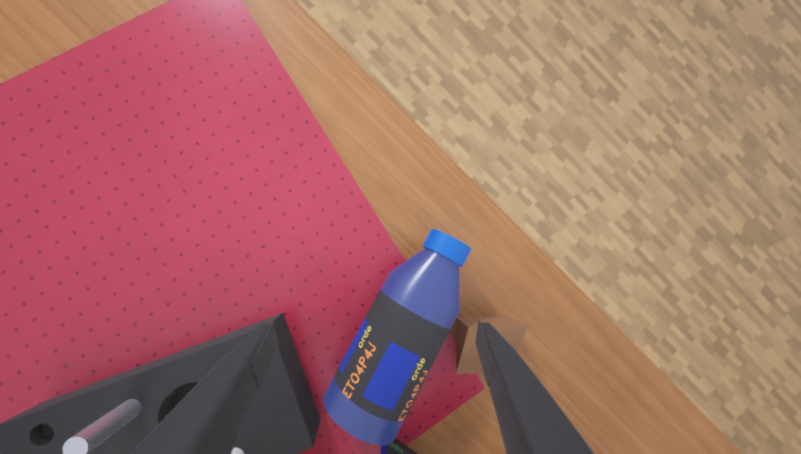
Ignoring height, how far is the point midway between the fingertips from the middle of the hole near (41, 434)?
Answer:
20.0 cm.
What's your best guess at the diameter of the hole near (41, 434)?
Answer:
1.2 cm.
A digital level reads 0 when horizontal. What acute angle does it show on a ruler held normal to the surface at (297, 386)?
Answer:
1 degree.
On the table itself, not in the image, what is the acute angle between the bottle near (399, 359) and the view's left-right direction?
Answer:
62 degrees.
